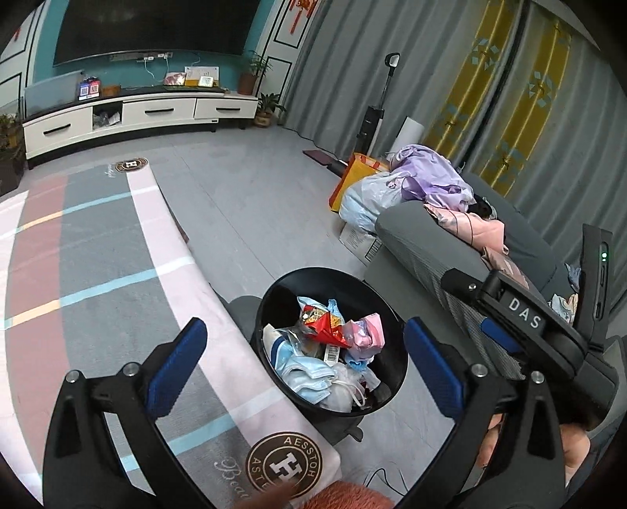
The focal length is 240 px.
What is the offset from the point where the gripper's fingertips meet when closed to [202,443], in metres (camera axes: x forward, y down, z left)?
(0.025, 0.143, 0.095)

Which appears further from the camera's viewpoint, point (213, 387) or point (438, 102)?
point (438, 102)

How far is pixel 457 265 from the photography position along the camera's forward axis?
0.601 meters

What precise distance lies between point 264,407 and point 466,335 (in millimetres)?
657

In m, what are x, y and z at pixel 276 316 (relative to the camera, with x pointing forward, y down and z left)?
(0.353, 0.096, 0.042)

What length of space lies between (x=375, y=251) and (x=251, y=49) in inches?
84.23

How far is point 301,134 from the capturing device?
2409 millimetres

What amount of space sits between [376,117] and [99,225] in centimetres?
178.4

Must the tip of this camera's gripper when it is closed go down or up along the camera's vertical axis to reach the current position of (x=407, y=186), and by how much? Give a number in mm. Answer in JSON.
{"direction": "up", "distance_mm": 293}

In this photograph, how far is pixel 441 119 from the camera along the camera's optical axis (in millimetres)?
1384

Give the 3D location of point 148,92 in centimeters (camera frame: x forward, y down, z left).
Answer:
(116.4, -114.8, 111.4)

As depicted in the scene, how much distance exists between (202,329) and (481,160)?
1.868m

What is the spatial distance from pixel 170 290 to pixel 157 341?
0.071 metres

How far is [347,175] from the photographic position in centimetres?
125.9

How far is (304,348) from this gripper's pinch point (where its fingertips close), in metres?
0.222

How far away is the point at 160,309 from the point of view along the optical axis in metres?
0.241

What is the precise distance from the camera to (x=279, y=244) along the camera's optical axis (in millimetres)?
1037

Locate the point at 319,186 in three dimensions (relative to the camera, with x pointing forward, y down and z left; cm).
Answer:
(160.3, -45.8, -10.3)

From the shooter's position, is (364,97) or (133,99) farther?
(364,97)

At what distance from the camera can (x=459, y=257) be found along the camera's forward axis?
0.628 m

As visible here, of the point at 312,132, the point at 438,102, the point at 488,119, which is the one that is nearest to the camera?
the point at 488,119

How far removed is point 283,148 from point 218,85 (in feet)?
2.877

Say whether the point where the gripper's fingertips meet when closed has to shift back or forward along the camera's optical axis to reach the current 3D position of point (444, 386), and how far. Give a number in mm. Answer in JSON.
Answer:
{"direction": "back", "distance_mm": 66}

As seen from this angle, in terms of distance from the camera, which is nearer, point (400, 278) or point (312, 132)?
point (400, 278)

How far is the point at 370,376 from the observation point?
0.306m

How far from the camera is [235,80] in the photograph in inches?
69.79

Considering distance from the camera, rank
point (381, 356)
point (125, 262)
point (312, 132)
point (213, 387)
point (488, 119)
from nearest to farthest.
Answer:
1. point (213, 387)
2. point (125, 262)
3. point (381, 356)
4. point (488, 119)
5. point (312, 132)
